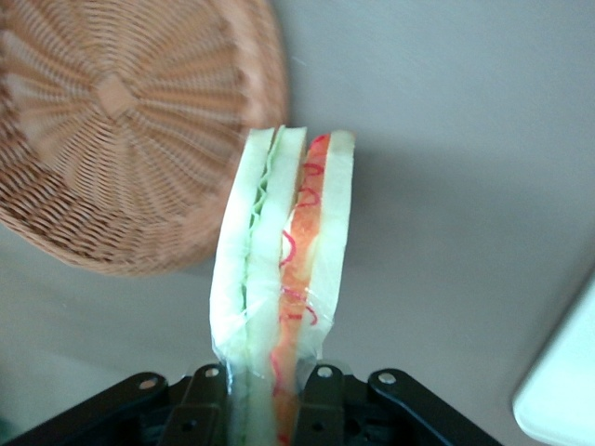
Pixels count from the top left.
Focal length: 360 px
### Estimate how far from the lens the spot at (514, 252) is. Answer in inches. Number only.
11.4

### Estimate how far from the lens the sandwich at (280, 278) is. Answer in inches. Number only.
4.9

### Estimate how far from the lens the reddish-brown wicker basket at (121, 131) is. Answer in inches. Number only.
12.1

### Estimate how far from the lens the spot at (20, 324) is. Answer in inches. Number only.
17.4

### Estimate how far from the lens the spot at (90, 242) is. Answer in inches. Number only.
12.6

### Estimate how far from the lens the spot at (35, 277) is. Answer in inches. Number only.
16.1

